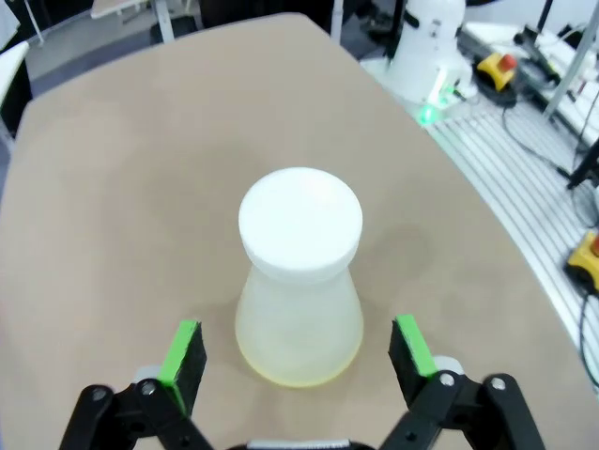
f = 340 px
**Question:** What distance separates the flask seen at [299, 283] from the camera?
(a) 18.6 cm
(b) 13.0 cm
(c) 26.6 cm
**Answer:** (b)

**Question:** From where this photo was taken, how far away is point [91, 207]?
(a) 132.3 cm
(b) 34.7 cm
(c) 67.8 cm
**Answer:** (b)

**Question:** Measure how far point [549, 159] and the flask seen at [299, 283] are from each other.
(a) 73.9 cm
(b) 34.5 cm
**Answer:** (a)

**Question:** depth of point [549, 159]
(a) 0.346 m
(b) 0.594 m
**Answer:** (b)

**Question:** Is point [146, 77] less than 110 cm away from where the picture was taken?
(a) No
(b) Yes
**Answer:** (b)

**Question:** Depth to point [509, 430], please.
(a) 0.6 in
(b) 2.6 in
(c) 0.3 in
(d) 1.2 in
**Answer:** (b)

